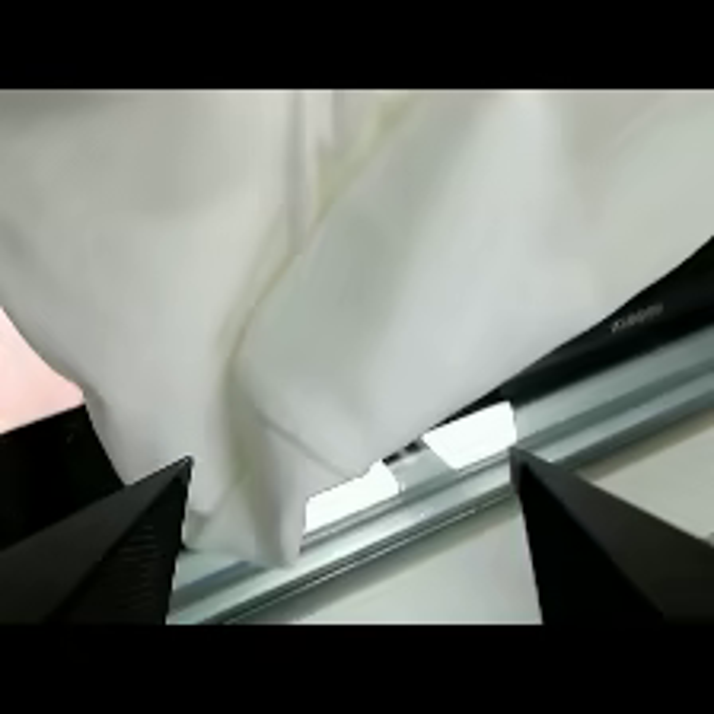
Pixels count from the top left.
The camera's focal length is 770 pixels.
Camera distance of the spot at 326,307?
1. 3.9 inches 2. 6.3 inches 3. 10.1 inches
3.
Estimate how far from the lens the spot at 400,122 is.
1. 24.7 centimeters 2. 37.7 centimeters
1.
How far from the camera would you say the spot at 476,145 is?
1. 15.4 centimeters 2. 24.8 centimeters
2.
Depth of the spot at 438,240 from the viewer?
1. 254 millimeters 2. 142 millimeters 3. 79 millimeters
1.
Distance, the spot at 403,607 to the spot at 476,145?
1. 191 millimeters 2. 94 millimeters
1.
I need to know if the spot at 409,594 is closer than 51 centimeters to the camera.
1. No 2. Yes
2.
